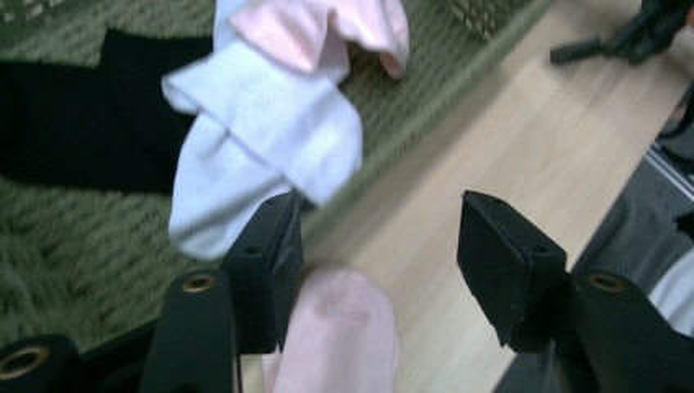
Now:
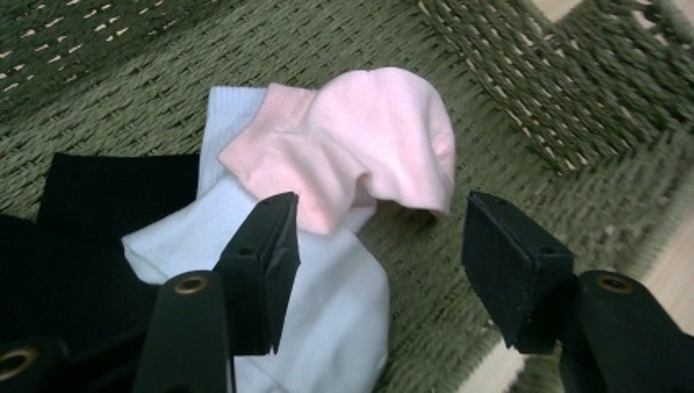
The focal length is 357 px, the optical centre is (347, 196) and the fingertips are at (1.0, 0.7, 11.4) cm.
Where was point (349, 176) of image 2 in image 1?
[322, 15]
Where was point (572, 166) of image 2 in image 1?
[480, 28]
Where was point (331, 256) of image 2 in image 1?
[315, 95]
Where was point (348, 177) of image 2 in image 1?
[321, 16]
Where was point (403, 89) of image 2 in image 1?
out of view
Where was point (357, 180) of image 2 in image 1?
[328, 17]
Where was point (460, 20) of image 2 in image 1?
out of view
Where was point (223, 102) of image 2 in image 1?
out of view
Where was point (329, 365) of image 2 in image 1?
[319, 168]
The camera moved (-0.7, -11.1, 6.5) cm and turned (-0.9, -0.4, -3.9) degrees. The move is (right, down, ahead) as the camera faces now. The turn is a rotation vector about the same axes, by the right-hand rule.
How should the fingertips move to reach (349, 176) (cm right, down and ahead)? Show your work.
In image 1: (322, 15)
Lens distortion: small
With the camera's turn undone = (322, 15) rotated by (0.9, 0.4, 3.9) degrees = (337, 7)
Parallax in y = 7 - 176 = -169 px
Pixels from centre = 7 - 196 = -189 px
Depth = (focal length · move down - pixels from centre · move ahead) / parallax = (357 · (-11.1) - (-189) · 6.5) / (-169) = (-3962.7 - (-1228.5)) / (-169) = -2734.2 / (-169) = 16.2 cm
Right of the camera = (x - centre x) · depth / focal length = (349 - 347) · 16.2 / 357 = 0.1 cm
Down from the camera = (y - centre y) · depth / focal length = (176 - 196) · 16.2 / 357 = -0.9 cm
From the fingertips = (right, down, depth) - fingertips = (0.1, -0.9, 16.2) - (1.0, 0.7, 11.4) = (-0.9, -1.6, 4.8) cm
Between the fingers? no
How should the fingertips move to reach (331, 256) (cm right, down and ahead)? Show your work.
In image 1: (315, 95)
Lens distortion: small
With the camera's turn undone = (315, 95) rotated by (0.9, 0.4, 3.9) degrees = (325, 87)
Parallax in y = 87 - 256 = -169 px
Pixels from centre = 87 - 196 = -109 px
Depth = (focal length · move down - pixels from centre · move ahead) / parallax = (357 · (-11.1) - (-109) · 6.5) / (-169) = (-3962.7 - (-708.5)) / (-169) = -3254.2 / (-169) = 19.3 cm
Right of the camera = (x - centre x) · depth / focal length = (331 - 347) · 19.3 / 357 = -0.9 cm
Down from the camera = (y - centre y) · depth / focal length = (256 - 196) · 19.3 / 357 = 3.2 cm
From the fingertips = (right, down, depth) - fingertips = (-0.9, 3.2, 19.3) - (1.0, 0.7, 11.4) = (-1.9, 2.5, 7.9) cm
Between the fingers? no
